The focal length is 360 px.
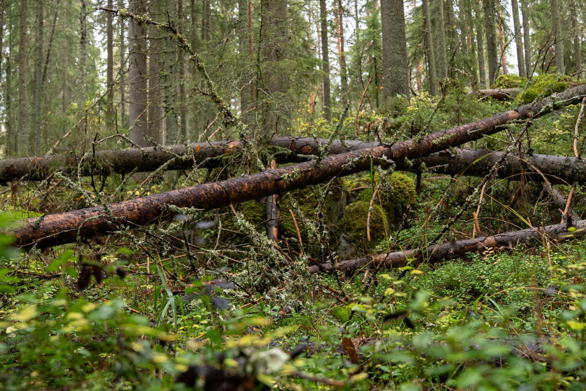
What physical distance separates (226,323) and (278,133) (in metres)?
4.63

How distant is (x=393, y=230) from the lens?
19.8ft

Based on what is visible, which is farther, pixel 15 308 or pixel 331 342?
pixel 15 308

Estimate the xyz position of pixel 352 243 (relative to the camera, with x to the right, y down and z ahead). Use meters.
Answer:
(0.91, 0.74, 5.52)

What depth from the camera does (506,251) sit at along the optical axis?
426 centimetres

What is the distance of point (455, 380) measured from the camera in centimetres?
153

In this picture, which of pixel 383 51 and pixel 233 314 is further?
pixel 383 51

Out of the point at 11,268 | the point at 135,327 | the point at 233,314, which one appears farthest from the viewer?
the point at 11,268

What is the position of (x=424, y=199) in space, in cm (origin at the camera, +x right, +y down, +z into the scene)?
(253, 7, 696)

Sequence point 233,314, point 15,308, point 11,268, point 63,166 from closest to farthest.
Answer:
point 233,314, point 15,308, point 11,268, point 63,166

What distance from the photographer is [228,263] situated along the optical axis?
167 inches

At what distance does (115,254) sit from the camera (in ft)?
14.4

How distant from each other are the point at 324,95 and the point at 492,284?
17258 millimetres

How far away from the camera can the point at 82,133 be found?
5.73 meters

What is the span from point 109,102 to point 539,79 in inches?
436

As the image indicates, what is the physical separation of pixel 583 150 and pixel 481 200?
2935 mm

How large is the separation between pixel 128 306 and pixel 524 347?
2.57 meters

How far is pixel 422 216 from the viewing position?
596 cm

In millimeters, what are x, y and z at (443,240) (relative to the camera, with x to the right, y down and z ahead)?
(2096, 629, 5031)

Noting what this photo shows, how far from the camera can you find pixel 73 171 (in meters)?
5.75

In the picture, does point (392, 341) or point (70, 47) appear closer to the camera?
point (392, 341)

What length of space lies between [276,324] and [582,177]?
508cm

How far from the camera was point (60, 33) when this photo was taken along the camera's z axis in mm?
23688
